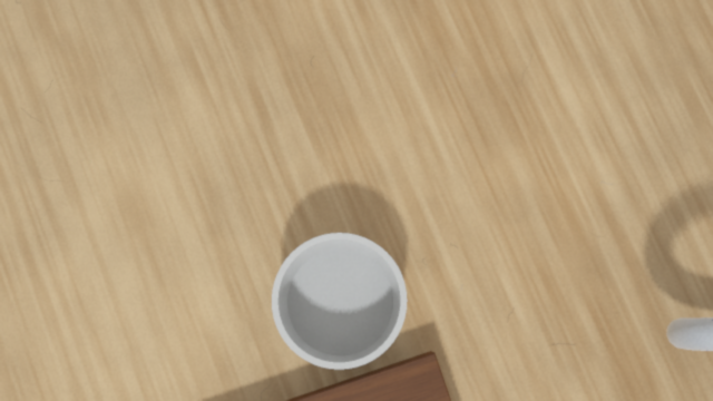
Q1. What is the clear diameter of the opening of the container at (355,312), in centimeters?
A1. approx. 4.1 centimetres

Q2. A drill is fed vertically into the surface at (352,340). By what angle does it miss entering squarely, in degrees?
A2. approx. 0°

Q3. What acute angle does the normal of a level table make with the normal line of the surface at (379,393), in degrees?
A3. approx. 0°

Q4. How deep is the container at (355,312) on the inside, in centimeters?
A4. approx. 2.4 centimetres

